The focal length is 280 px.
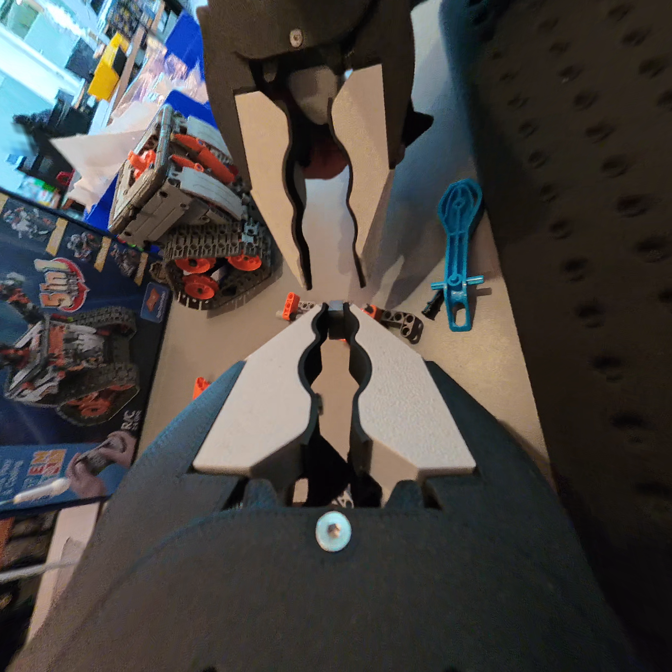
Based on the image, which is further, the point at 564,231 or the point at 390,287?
the point at 390,287

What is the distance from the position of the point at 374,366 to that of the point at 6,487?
398 mm

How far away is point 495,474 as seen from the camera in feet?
0.20

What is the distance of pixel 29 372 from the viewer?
291mm

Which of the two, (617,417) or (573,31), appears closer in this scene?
(617,417)

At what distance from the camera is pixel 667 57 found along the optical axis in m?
0.12

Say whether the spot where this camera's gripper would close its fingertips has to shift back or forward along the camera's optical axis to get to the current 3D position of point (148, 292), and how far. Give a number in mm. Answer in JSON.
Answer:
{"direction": "forward", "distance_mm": 237}

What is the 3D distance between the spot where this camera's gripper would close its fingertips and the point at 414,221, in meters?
0.10

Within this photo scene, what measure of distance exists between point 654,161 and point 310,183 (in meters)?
0.25

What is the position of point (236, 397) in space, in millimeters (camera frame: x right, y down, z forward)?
(-29, 18, 81)

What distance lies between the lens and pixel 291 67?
0.447 ft

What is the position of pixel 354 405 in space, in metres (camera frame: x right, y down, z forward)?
(0.005, 0.019, 0.079)

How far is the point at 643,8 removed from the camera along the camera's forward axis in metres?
0.13

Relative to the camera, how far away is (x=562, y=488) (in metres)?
0.11

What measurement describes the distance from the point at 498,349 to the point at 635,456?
0.07 m

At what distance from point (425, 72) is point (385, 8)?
15.7cm

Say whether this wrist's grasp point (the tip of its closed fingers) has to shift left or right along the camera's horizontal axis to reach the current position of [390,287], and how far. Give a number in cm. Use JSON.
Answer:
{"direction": "right", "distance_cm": 3.8}

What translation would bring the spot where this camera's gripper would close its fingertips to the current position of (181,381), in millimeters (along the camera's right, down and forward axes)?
(-185, 70, 185)

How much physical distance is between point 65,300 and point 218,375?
0.661 ft

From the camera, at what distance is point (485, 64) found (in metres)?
0.18

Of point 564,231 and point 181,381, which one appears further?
point 181,381

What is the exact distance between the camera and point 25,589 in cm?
133.2

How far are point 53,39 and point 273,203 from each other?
736.7cm

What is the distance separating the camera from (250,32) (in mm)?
121

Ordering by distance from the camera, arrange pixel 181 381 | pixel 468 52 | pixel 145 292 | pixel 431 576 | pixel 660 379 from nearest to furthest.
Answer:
pixel 431 576
pixel 660 379
pixel 468 52
pixel 181 381
pixel 145 292

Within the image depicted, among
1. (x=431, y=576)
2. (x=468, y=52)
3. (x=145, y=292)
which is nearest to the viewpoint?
(x=431, y=576)

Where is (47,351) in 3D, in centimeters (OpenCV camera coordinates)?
(-31.1, 1.7, 30.3)
